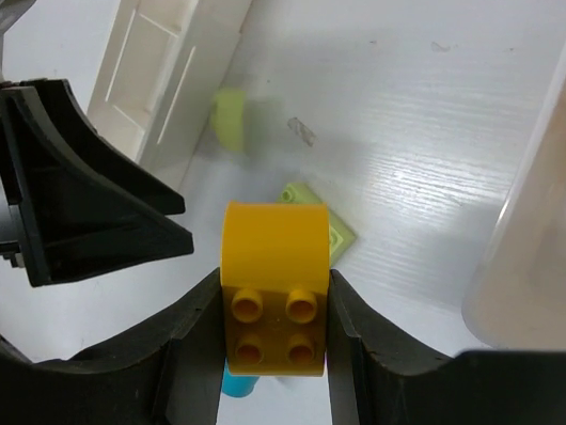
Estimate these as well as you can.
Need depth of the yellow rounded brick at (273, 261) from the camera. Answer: ~0.121 meters
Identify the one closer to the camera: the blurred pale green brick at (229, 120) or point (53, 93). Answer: point (53, 93)
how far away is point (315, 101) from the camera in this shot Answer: ~0.326 meters
